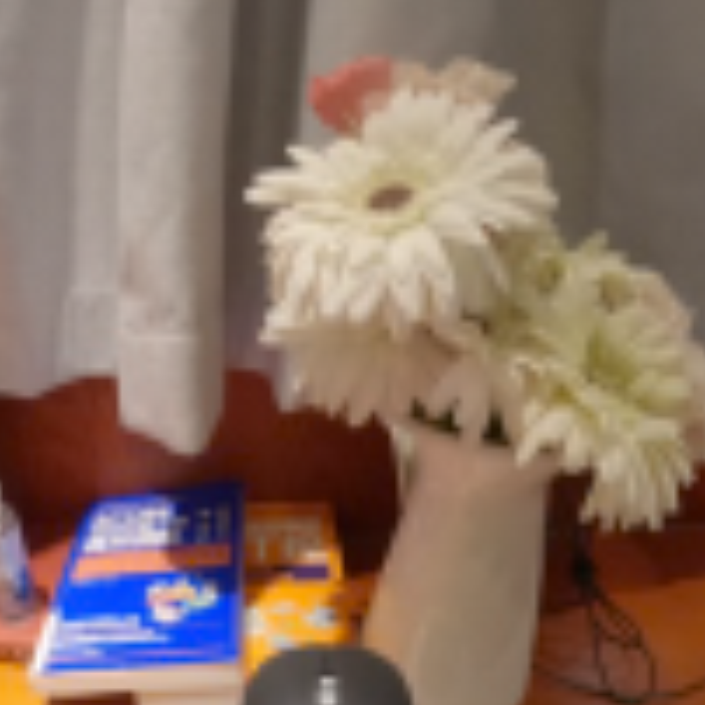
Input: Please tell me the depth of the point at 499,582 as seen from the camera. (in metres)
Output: 0.327 m.
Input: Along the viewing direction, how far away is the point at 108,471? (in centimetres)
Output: 50.4 cm.
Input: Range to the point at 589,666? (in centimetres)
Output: 41.0 cm.
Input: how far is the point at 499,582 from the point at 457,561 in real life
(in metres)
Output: 0.030 m.
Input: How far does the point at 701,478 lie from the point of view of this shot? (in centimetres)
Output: 59.9 cm.
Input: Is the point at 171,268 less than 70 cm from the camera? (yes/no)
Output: Yes.
